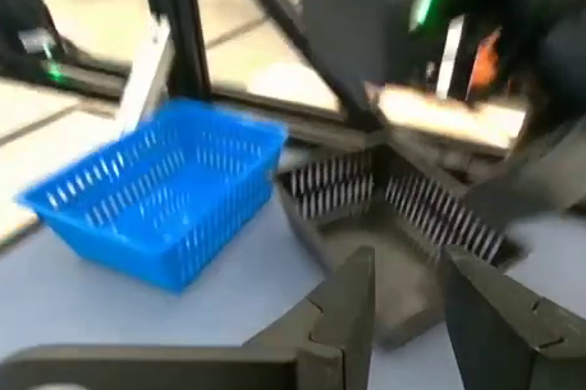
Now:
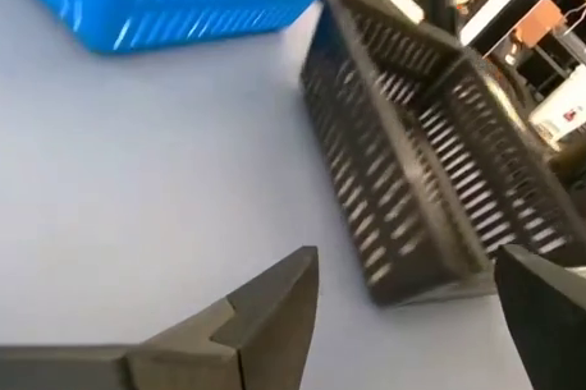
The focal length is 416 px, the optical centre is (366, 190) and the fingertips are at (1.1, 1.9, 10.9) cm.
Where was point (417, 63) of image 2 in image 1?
[359, 164]
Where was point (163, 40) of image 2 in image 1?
[209, 256]
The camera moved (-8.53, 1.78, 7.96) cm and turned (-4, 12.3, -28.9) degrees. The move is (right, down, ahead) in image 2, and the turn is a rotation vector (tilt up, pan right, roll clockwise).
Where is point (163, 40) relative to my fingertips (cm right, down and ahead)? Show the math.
Match in image 1: (209, 256)
Lens distortion: small
Without the rotation = (209, 256) rotated by (4, -12.3, 28.9) degrees = (93, 116)
Parallax in y = 116 − 40 = 76 px
Pixels from centre = 116 − 190 = -74 px
Depth = (focal length × move down − pixels from centre × move ahead) / parallax = (416 × 1.78 − (-74) × 7.96) / 76 = (740.48 − (-589.04)) / 76 = 1329.52 / 76 = 17.5 cm
Right of the camera = (x − centre x) × depth / focal length = (163 − 366) × 17.5 / 416 = -8.5 cm
Down from the camera = (y − centre y) × depth / focal length = (40 − 190) × 17.5 / 416 = -6.3 cm
Offset = (right, down, depth) − fingertips = (-8.5, -6.3, 17.5) − (1.1, 1.9, 10.9) = (-9.6, -8.2, 6.6) cm
Would the fingertips close on that exact spot? no
